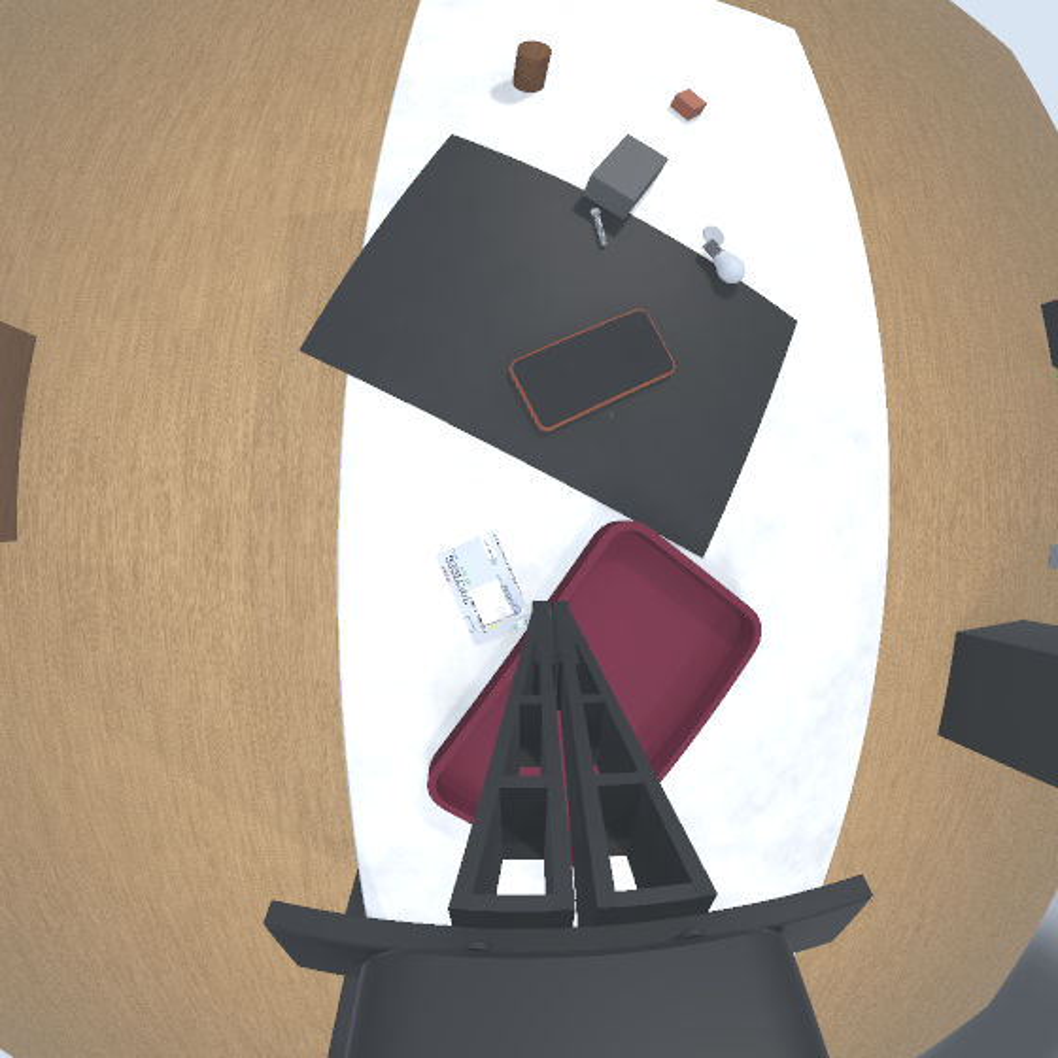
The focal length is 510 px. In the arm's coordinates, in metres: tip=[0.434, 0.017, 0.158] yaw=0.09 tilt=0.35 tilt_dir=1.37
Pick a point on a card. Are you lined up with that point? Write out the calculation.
Card: at (484, 588)
Going straight down, the gripper lands at: (501, 561)
Error right in the image ≈ -0.014 m
Error up in the image ≈ -0.024 m
Image right, in the arm's axes = (cos(yaw), sin(yaw)) = (cos(0.09), sin(0.09)) = (0.996, 0.090)
Image up, in the arm's axes = (-sin(yaw), cos(yaw)) = (-0.090, 0.996)
Move = error right * image right + error up * image up = -0.014 * (0.996, 0.090) + (-0.024) * (-0.090, 0.996) = (-0.012, -0.025) m
Target = tip + move = (0.434, 0.017) + (-0.012, -0.025) = (0.422, -0.008) m
Distance to move = sqrt((-0.012)^2 + (-0.025)^2) = 0.028 m
Lined up (within 0.02 m)? 0.028 >= 0.02, so no
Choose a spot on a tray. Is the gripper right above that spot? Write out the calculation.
Tray: at (639, 648)
Going straight down, the gripper lands at: (501, 561)
Error right in the image ≈ 0.123 m
Error up in the image ≈ -0.080 m
Image right, in the arm's axes = (cos(yaw), sin(yaw)) = (cos(0.09), sin(0.09)) = (0.996, 0.090)
Image up, in the arm's axes = (-sin(yaw), cos(yaw)) = (-0.090, 0.996)
Move = error right * image right + error up * image up = 0.123 * (0.996, 0.090) + (-0.080) * (-0.090, 0.996) = (0.130, -0.069) m
Target = tip + move = (0.434, 0.017) + (0.130, -0.069) = (0.564, -0.052) m
Distance to move = sqrt(0.130^2 + (-0.069)^2) = 0.147 m
Lined up (within 0.02 m)? 0.147 >= 0.02, so no
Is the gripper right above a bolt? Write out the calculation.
Bolt: at (599, 225)
Going straight down, the gripper lands at: (501, 561)
Error right in the image ≈ 0.089 m
Error up in the image ≈ 0.316 m
Image right, in the arm's axes = (cos(yaw), sin(yaw)) = (cos(0.09), sin(0.09)) = (0.996, 0.090)
Image up, in the arm's axes = (-sin(yaw), cos(yaw)) = (-0.090, 0.996)
Move = error right * image right + error up * image up = 0.089 * (0.996, 0.090) + 0.316 * (-0.090, 0.996) = (0.060, 0.323) m
Target = tip + move = (0.434, 0.017) + (0.060, 0.323) = (0.494, 0.340) m
Distance to move = sqrt(0.060^2 + 0.323^2) = 0.329 m
Lined up (within 0.02 m)? 0.329 >= 0.02, so no
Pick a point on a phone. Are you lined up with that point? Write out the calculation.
Phone: at (590, 369)
Going straight down, the gripper lands at: (501, 561)
Error right in the image ≈ 0.075 m
Error up in the image ≈ 0.166 m
Image right, in the arm's axes = (cos(yaw), sin(yaw)) = (cos(0.09), sin(0.09)) = (0.996, 0.090)
Image up, in the arm's axes = (-sin(yaw), cos(yaw)) = (-0.090, 0.996)
Move = error right * image right + error up * image up = 0.075 * (0.996, 0.090) + 0.166 * (-0.090, 0.996) = (0.060, 0.172) m
Target = tip + move = (0.434, 0.017) + (0.060, 0.172) = (0.494, 0.189) m
Distance to move = sqrt(0.060^2 + 0.172^2) = 0.182 m
Lined up (within 0.02 m)? 0.182 >= 0.02, so no
